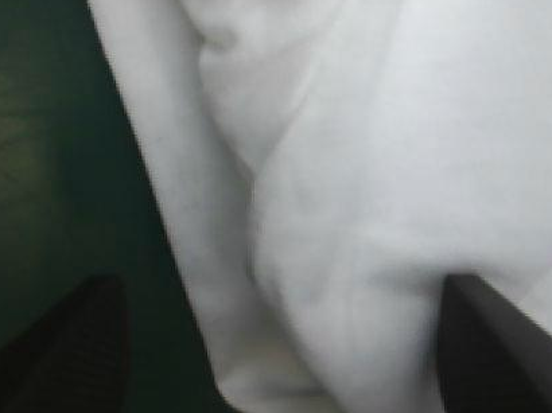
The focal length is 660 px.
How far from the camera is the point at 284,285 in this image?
11.5 centimetres

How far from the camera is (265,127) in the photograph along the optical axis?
10.6cm

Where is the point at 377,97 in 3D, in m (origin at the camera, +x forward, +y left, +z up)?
(0.110, -0.017, 0.018)

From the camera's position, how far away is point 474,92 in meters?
0.114

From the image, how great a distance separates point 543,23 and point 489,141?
22 mm

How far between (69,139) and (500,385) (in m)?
0.087

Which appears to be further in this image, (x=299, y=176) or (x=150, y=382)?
(x=150, y=382)

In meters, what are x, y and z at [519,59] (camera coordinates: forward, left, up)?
(0.113, -0.042, 0.025)

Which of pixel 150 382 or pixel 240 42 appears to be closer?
pixel 240 42

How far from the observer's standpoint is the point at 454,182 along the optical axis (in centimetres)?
11.6

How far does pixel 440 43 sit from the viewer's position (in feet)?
0.367

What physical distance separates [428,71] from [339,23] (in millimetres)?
20

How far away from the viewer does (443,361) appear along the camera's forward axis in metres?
0.119

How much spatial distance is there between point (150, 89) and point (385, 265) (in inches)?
2.07

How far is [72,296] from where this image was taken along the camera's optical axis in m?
0.107

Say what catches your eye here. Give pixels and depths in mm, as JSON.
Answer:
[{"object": "T-shirt", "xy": [396, 125], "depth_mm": 113}]

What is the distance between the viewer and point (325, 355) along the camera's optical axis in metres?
0.121
